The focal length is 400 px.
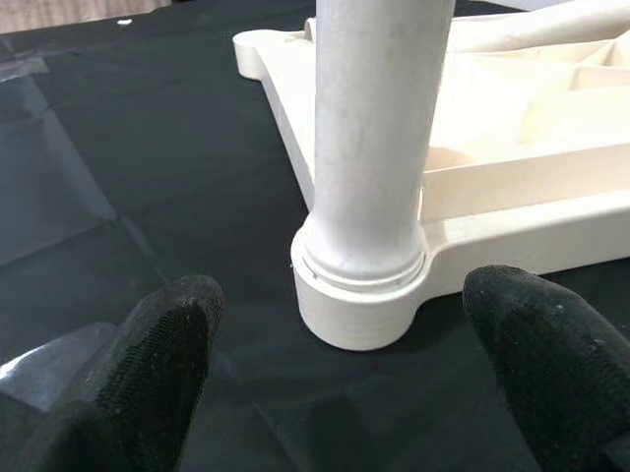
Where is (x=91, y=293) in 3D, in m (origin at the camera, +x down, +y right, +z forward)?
(0.029, -0.114, 0.199)

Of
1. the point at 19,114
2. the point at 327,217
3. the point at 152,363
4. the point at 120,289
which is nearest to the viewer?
the point at 152,363

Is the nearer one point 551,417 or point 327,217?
point 551,417

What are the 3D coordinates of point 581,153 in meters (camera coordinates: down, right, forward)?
(-0.036, 0.114, 0.172)

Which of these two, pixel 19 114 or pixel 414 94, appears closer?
pixel 414 94

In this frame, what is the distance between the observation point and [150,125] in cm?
33.5

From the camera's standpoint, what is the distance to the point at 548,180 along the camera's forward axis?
0.177m

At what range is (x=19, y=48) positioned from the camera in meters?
0.489

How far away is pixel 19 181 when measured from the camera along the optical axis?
27.3 cm

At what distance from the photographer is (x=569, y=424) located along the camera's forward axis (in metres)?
0.066

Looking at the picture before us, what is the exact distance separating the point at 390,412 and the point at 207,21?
22.68 inches

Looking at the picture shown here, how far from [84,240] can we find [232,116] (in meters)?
0.168

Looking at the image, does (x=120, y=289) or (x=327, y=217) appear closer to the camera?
(x=327, y=217)

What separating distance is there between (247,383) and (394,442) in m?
0.061

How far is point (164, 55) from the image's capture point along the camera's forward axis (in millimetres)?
462

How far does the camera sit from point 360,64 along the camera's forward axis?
10.6 cm

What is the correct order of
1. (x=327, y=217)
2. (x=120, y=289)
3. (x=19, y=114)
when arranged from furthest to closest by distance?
(x=19, y=114), (x=120, y=289), (x=327, y=217)

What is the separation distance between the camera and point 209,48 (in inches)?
18.49

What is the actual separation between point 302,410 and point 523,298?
0.344 feet

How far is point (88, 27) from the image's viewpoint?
568 mm

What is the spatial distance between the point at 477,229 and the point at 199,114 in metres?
0.268

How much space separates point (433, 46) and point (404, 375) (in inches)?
4.88

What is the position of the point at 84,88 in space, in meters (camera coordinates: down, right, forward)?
(-0.148, -0.233, 0.394)
